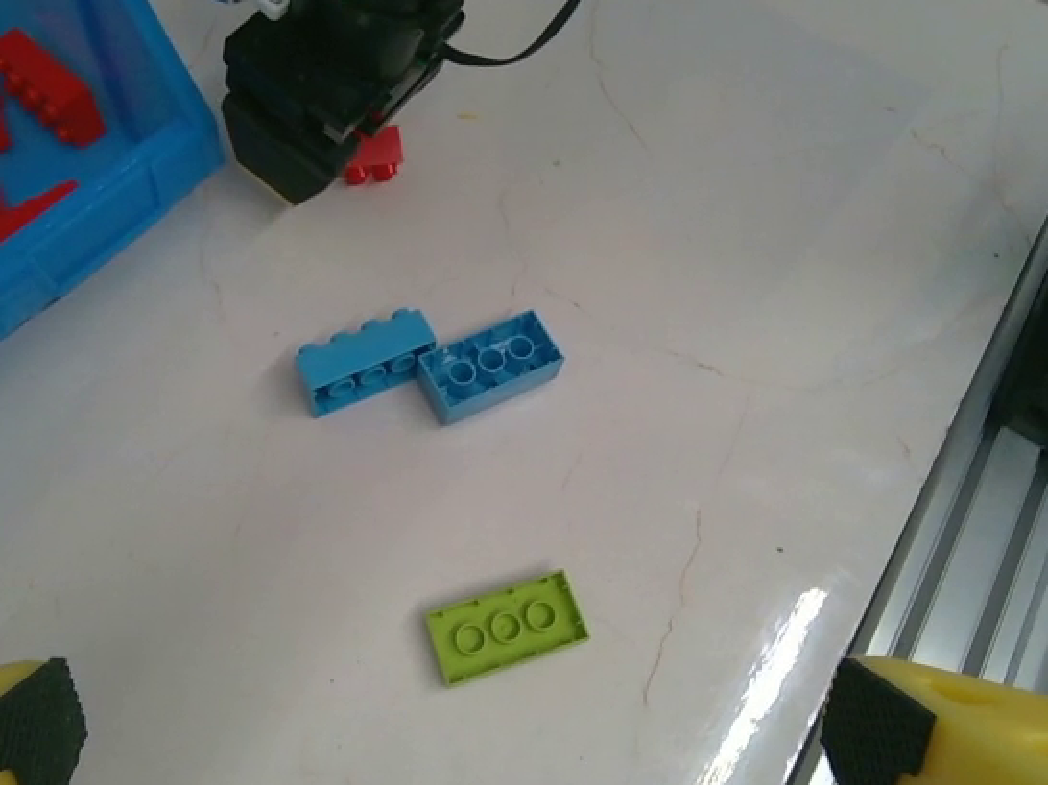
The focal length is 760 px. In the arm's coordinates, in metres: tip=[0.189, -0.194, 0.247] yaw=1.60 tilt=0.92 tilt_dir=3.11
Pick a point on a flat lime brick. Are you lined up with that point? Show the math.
Flat lime brick: at (507, 626)
Where the gripper would land if lowered straight down: (405, 767)
Offset right in the image ≈ 0.043 m
Offset up in the image ≈ 0.055 m
Image right, in the arm's axes = (cos(yaw), sin(yaw)) = (cos(1.60), sin(1.60)) = (-0.029, 1.000)
Image up, in the arm's axes = (-sin(yaw), cos(yaw)) = (-1.000, -0.029)
Move = offset right * image right + offset up * image up = 0.043 * (-0.029, 1.000) + 0.055 * (-1.000, -0.029) = (-0.056, 0.041) m
New position = tip + move = (0.189, -0.194) + (-0.056, 0.041) = (0.133, -0.153) m
Distance to move = sqrt((-0.056)^2 + 0.041^2) = 0.069 m
Lined up (within 0.02 m)? 0.069 >= 0.02, so no
